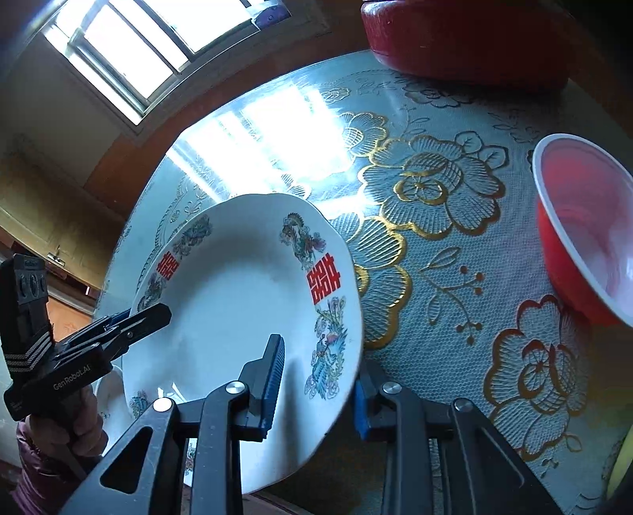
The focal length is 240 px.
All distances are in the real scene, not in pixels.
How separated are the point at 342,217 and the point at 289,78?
0.45 m

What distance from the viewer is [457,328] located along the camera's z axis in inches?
4.37

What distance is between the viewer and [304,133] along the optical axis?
249 millimetres

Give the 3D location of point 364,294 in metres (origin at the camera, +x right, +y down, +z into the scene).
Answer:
(0.032, 0.011, 0.142)

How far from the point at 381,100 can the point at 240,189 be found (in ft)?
0.65

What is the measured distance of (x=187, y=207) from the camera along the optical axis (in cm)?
29.3

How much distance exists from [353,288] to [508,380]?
99 mm

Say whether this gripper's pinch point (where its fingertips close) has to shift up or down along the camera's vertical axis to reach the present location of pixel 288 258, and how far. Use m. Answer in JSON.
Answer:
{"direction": "up", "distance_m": 0.047}

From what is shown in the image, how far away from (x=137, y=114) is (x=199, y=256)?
5.593 ft

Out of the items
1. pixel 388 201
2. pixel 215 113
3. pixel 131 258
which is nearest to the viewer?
pixel 388 201

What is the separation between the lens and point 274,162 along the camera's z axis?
0.24 meters

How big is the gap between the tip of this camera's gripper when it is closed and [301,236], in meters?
0.06

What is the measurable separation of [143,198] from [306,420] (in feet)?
1.85

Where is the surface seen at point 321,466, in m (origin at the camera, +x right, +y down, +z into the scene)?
(0.006, 0.108, 0.107)

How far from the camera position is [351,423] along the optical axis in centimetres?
11.3

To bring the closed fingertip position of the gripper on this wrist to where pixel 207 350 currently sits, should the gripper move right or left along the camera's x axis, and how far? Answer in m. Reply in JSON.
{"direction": "left", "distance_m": 0.075}

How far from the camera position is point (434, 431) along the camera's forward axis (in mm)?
62

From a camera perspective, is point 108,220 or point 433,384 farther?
point 108,220

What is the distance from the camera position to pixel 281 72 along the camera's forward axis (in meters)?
0.84

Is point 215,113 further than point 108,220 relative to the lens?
No

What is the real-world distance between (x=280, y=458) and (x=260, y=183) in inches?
9.36

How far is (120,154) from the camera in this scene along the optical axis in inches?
47.40

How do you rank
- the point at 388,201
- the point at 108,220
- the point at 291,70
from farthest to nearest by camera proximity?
1. the point at 108,220
2. the point at 291,70
3. the point at 388,201

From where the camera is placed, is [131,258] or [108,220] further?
[108,220]

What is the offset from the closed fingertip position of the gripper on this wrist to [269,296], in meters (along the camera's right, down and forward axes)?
(-0.029, -0.023, 0.029)

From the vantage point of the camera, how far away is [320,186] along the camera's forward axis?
197 millimetres

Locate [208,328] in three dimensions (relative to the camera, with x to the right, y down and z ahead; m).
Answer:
(-0.076, 0.038, 0.165)
